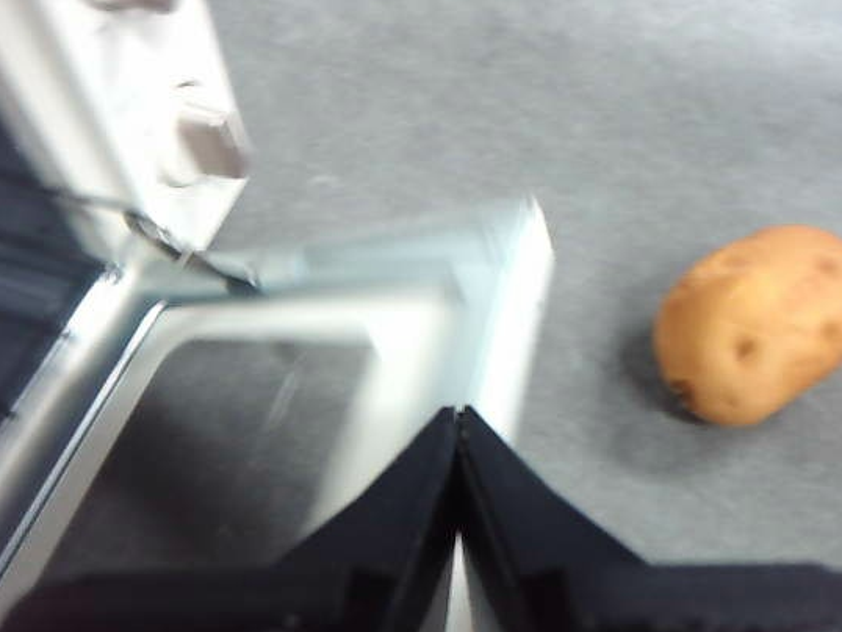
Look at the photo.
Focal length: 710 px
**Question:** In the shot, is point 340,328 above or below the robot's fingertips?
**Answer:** above

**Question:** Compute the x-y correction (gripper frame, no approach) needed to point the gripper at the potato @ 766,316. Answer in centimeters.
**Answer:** right: 10.8 cm and down: 2.6 cm

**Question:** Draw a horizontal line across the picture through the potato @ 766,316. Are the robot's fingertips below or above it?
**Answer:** below

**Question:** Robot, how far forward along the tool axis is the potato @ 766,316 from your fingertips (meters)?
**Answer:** 0.126 m

